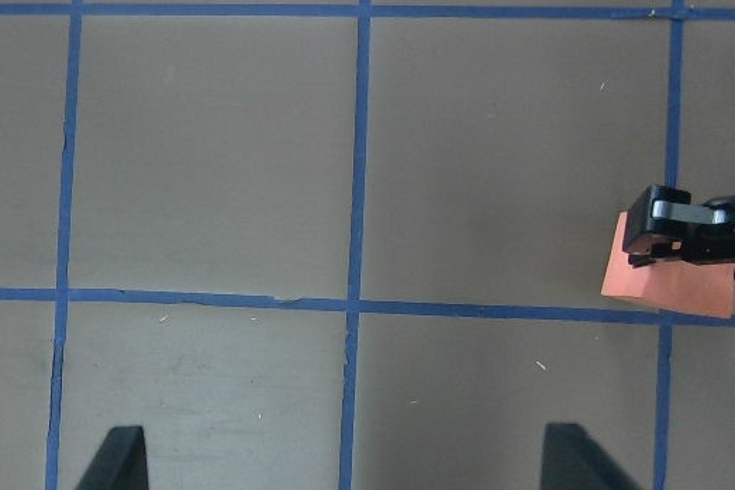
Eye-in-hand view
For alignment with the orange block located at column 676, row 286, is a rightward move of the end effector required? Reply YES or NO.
YES.
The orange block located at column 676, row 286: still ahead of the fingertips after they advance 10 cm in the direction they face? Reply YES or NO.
YES.
